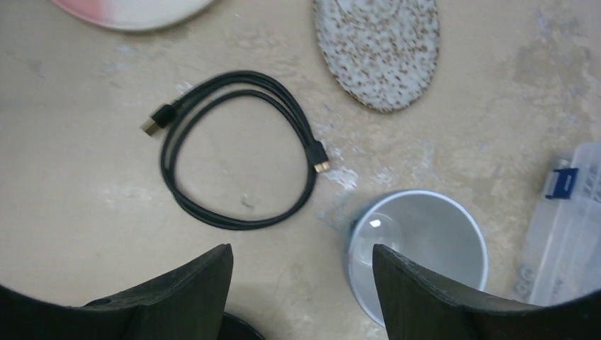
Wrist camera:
Prompt: Along the viewing direction, how far away is point [99, 214] (cm)? Format: JSON
Response: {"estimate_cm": 26.9}

Prompt: Is point [360, 320] less than 40 centimetres out from the lens? Format: JSON
Response: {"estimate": true}

Prompt: I need to know which is nearer the camera, point [536, 319] or point [278, 258]. Format: JSON
Response: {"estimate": "point [536, 319]"}

Prompt: camera to point [232, 164] distance pls
(Unit: cm) Format: JSON
Response: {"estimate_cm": 27.6}

Prompt: depth of point [201, 290]
(Unit: cm) Format: JSON
Response: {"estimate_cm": 9.9}

Prompt: What is the depth value of point [171, 291] (cm)? Format: JSON
Response: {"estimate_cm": 8.2}

